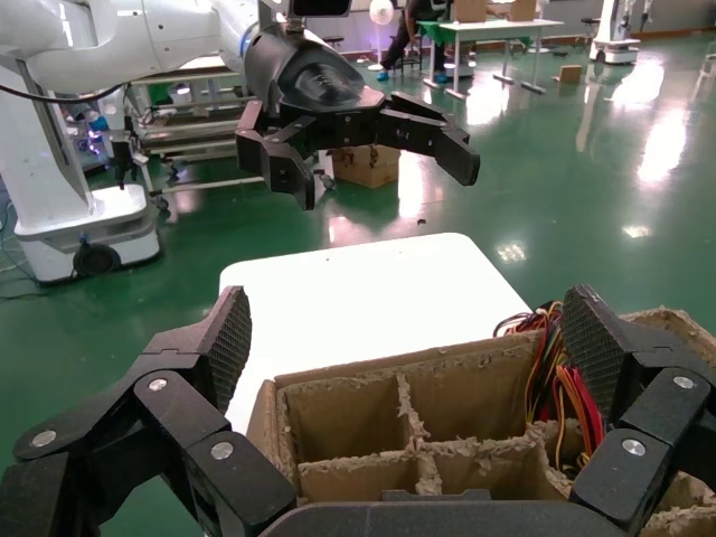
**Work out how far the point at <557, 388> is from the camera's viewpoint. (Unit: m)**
0.38 m

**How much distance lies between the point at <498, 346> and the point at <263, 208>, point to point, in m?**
1.95 m

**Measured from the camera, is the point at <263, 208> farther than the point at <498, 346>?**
Yes

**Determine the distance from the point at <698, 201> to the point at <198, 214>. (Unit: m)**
2.22 m

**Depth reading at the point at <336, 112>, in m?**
0.33 m

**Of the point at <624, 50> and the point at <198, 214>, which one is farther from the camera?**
The point at <624, 50>

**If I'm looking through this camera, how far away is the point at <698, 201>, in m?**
2.08 m

